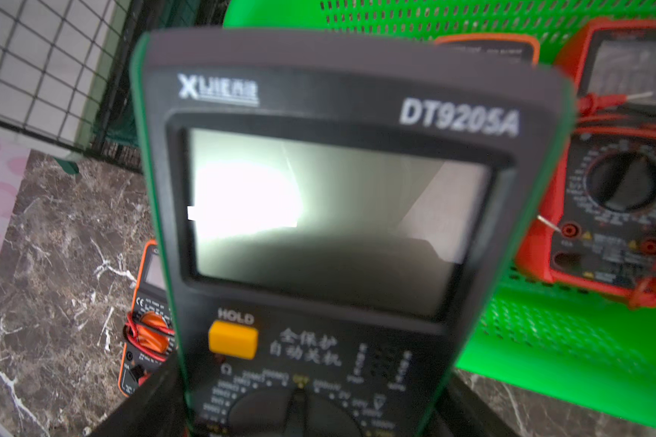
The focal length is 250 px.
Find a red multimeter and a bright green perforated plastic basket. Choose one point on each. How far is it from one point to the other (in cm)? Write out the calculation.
Red multimeter: at (586, 203), depth: about 16.6 cm
Bright green perforated plastic basket: at (555, 341), depth: about 15.2 cm
Gap in the image plane: about 8.5 cm
Depth gap = 16.6 - 15.2 = 1.4 cm
Straight-line distance = sqrt(gap in the image plane^2 + depth gap^2) = sqrt(8.5^2 + 1.4^2) = 8.6 cm
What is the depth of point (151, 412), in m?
0.069
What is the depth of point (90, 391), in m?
0.347
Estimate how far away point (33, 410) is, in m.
0.375
